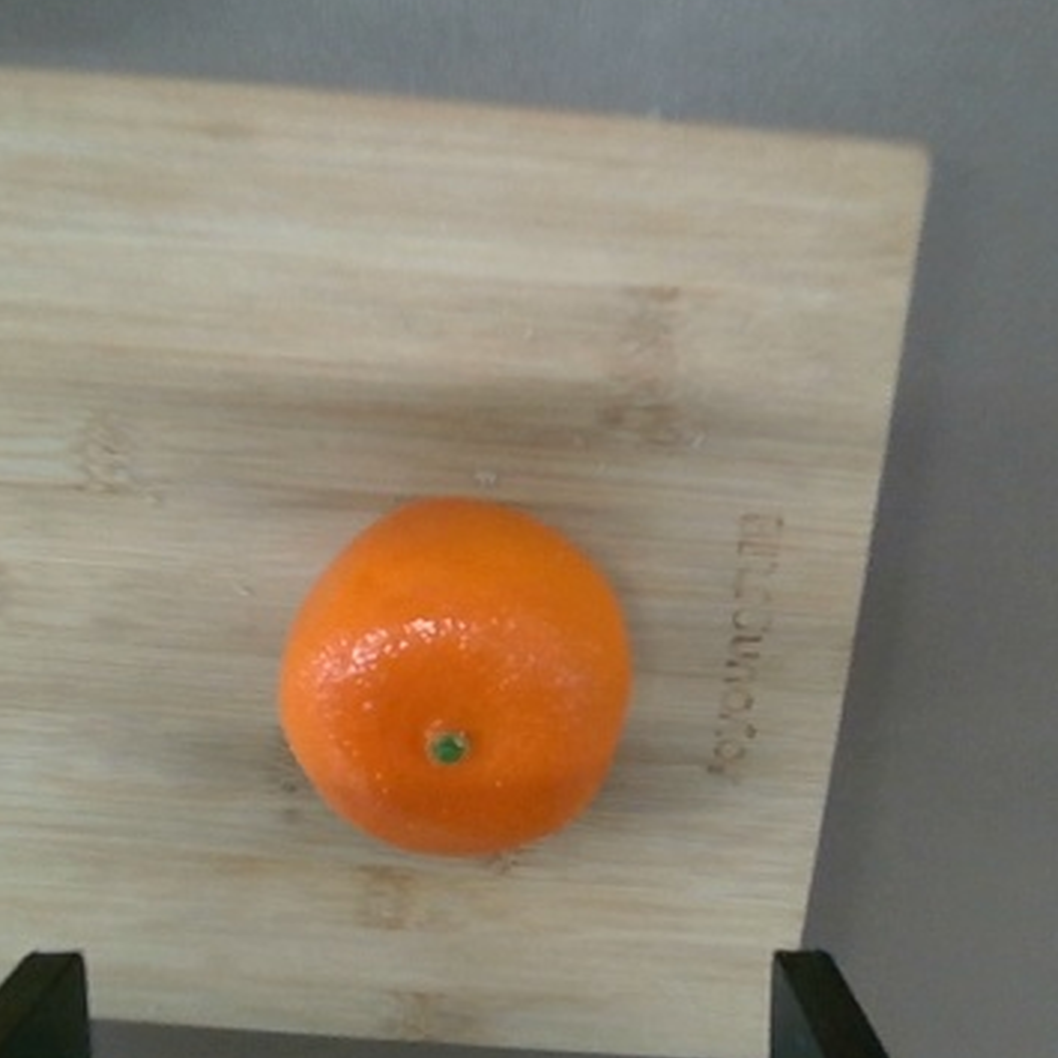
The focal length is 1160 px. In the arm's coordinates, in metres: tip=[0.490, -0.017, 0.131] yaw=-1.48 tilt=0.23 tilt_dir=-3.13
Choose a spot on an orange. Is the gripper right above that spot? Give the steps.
Orange: at (452, 691)
Going straight down, the gripper lands at: (457, 758)
Gap right in the image ≈ 0.000 m
Gap up in the image ≈ 0.014 m
Image right, in the arm's axes = (cos(yaw), sin(yaw)) = (cos(-1.48), sin(-1.48)) = (0.091, -0.996)
Image up, in the arm's axes = (-sin(yaw), cos(yaw)) = (0.996, 0.091)
Move = gap right × image right + gap up × image up = 0.000 × (0.091, -0.996) + 0.014 × (0.996, 0.091) = (0.014, 0.001) m
Goal = tip + move = (0.490, -0.017) + (0.014, 0.001) = (0.504, -0.016) m
Distance to move = √(0.014² + 0.001²) = 0.014 m
Lined up (within 0.02 m)? 0.014 < 0.02, so yes
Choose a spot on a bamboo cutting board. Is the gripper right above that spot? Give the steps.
Bamboo cutting board: at (192, 324)
Going straight down, the gripper lands at: (457, 758)
Gap right in the image ≈ -0.059 m
Gap up in the image ≈ 0.077 m
Image right, in the arm's axes = (cos(yaw), sin(yaw)) = (cos(-1.48), sin(-1.48)) = (0.091, -0.996)
Image up, in the arm's axes = (-sin(yaw), cos(yaw)) = (0.996, 0.091)
Move = gap right × image right + gap up × image up = -0.059 × (0.091, -0.996) + 0.077 × (0.996, 0.091) = (0.071, 0.066) m
Goal = tip + move = (0.490, -0.017) + (0.071, 0.066) = (0.561, 0.049) m
Distance to move = √(0.071² + 0.066²) = 0.097 m
Lined up (within 0.02 m)? 0.097 ≥ 0.02, so no
